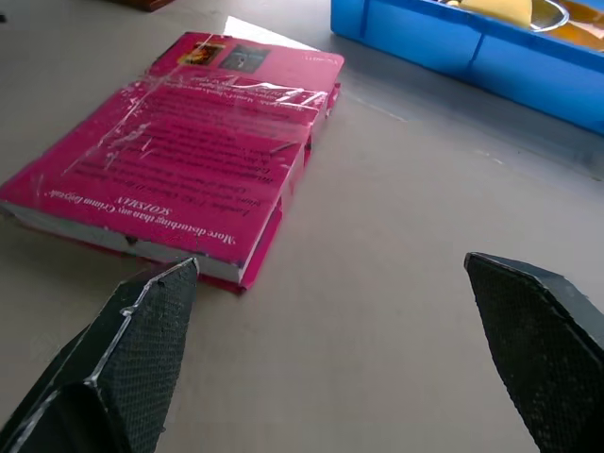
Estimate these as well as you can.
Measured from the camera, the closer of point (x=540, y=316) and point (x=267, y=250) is point (x=540, y=316).
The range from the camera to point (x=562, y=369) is 6.4 centimeters.
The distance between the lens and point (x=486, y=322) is 9.2 centimeters.
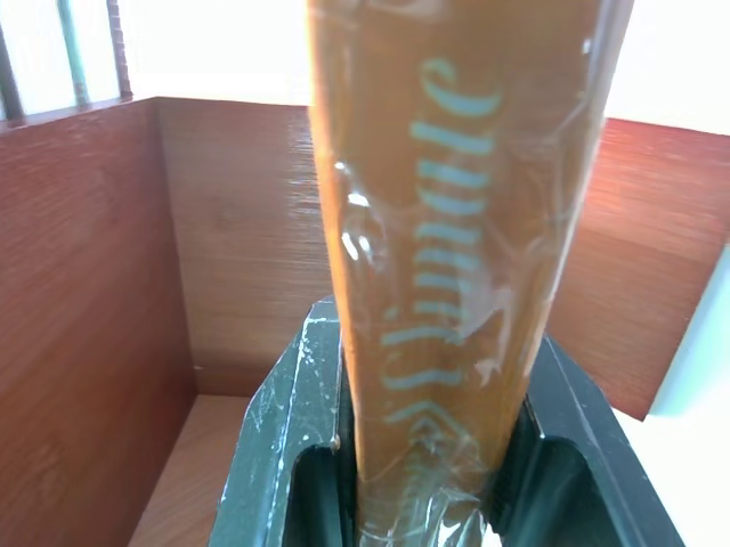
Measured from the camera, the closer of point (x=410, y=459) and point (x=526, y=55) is point (x=526, y=55).
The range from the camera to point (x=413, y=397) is 5.6 centimeters.
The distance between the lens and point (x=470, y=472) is 6.2 centimeters.
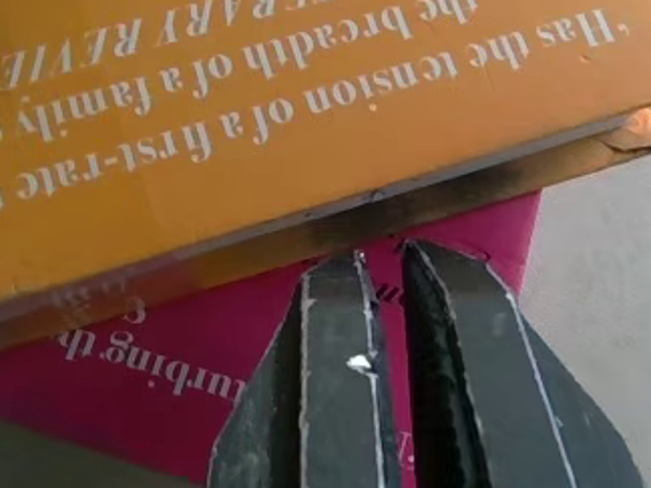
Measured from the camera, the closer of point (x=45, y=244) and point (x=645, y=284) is point (x=45, y=244).
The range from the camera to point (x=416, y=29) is 9.5 centimeters.
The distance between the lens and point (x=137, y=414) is 10.5 centimeters.
